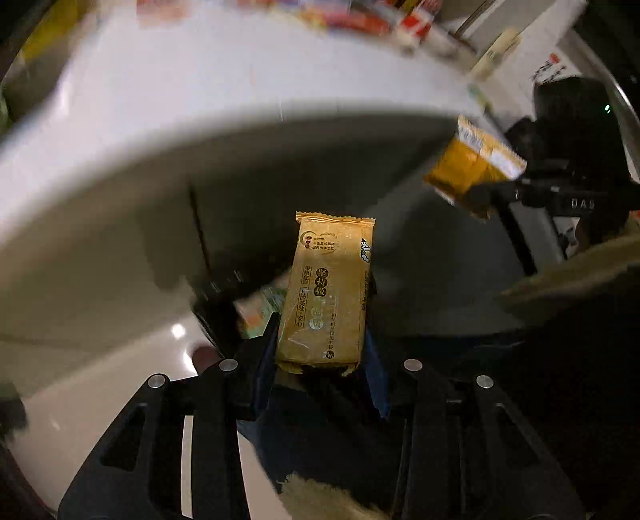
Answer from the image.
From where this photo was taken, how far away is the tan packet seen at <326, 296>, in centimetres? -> 10.8 cm
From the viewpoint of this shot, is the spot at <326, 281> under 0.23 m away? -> yes
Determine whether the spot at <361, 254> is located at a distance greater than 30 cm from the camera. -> no
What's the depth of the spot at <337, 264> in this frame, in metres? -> 0.116 m
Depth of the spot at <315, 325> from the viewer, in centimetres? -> 10.0 cm
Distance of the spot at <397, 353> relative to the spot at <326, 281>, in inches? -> 1.8 in
